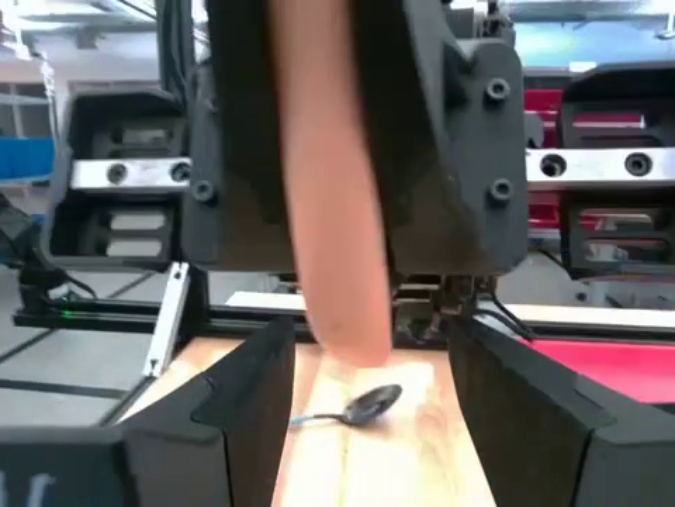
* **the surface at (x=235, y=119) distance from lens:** 8 centimetres
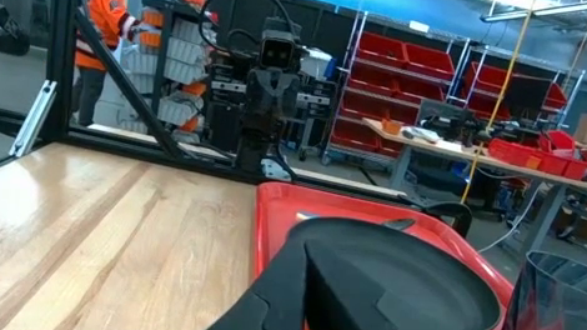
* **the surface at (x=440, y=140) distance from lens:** 253 centimetres
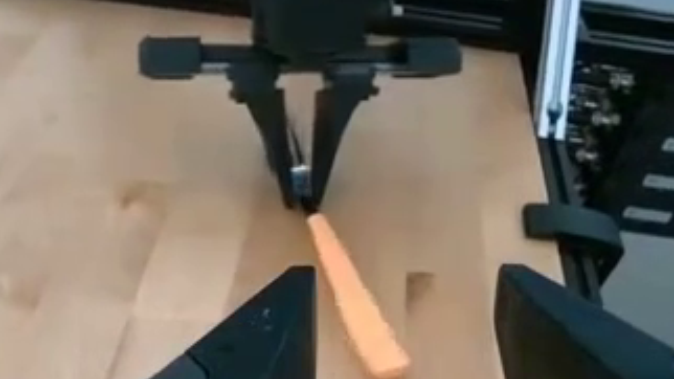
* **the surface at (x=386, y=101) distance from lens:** 50 centimetres
